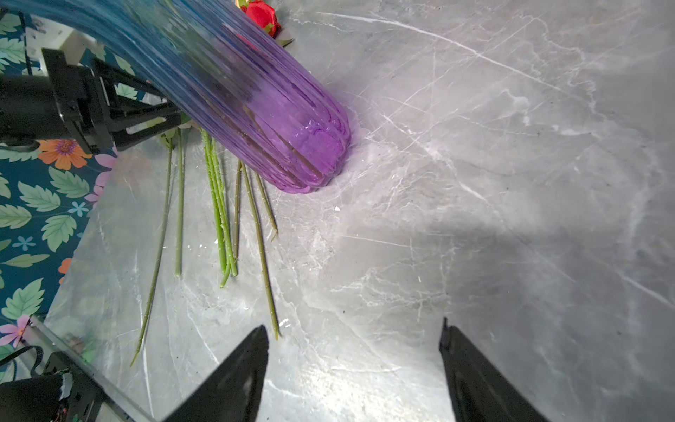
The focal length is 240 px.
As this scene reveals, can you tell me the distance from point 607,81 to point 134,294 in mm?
588

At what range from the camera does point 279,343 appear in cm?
22.1

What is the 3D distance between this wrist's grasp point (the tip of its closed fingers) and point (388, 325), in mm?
101

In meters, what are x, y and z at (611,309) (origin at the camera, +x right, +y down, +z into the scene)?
(0.146, 0.056, 0.133)

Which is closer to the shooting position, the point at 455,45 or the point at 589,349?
the point at 589,349

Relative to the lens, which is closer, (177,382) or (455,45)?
(455,45)

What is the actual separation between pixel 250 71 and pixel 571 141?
0.775ft

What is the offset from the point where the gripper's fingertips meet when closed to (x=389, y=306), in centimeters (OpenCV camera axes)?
(3.0, 2.6, 9.3)

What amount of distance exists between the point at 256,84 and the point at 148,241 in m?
0.363

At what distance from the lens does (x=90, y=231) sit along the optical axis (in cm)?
50.9

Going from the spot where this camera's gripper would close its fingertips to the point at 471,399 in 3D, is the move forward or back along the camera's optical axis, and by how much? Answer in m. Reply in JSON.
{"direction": "back", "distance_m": 0.025}

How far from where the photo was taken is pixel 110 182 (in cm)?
54.3

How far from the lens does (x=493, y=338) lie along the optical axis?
0.153m

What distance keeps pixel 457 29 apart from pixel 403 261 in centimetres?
22.3

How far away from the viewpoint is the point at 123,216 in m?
0.456

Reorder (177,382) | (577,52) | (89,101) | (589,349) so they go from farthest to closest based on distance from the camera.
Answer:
(177,382), (89,101), (577,52), (589,349)

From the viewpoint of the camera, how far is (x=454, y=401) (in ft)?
0.267

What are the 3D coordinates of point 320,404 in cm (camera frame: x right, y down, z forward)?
(-2.6, 15.0, 18.8)

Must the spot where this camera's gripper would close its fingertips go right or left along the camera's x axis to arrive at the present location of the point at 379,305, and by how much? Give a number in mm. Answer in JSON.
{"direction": "right", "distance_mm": 23}

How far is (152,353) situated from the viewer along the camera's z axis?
29.9cm

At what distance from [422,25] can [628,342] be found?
29.8 centimetres

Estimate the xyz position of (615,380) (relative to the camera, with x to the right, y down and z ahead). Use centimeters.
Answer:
(13.9, 8.8, 12.5)

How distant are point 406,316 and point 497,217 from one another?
9.5cm

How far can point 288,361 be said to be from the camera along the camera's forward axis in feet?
0.694

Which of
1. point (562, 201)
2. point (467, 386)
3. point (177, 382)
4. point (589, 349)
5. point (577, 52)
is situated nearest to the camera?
point (467, 386)

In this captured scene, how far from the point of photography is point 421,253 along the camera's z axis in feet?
0.618

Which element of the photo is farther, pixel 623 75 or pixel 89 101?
pixel 89 101
